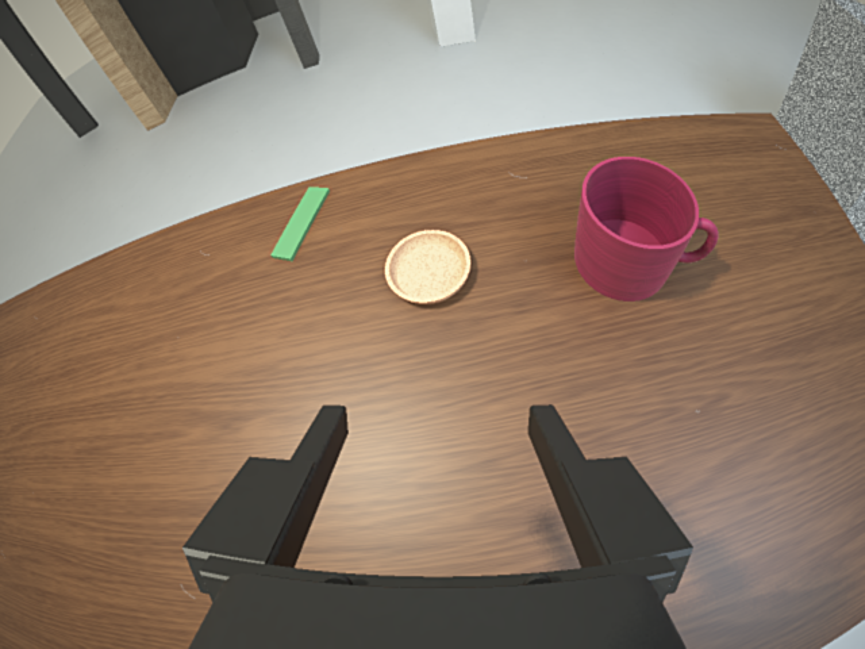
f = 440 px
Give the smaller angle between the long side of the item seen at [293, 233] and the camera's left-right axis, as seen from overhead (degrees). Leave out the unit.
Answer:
72
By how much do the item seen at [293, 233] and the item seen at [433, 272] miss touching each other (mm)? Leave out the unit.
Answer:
109
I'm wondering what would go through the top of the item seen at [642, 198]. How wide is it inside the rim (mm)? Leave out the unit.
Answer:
91
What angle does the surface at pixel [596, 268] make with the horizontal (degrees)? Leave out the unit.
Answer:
88
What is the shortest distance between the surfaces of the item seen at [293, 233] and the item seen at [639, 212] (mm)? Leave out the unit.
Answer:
272
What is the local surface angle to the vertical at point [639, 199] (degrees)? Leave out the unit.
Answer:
2
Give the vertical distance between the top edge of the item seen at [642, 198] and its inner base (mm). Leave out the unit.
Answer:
80
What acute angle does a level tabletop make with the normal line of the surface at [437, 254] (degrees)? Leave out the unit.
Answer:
90
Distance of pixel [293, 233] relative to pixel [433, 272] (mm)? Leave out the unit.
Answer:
165
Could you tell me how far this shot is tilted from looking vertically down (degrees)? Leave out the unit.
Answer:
28
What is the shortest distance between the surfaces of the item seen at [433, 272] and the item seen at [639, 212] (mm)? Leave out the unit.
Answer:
95
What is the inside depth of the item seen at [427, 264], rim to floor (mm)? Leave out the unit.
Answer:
12
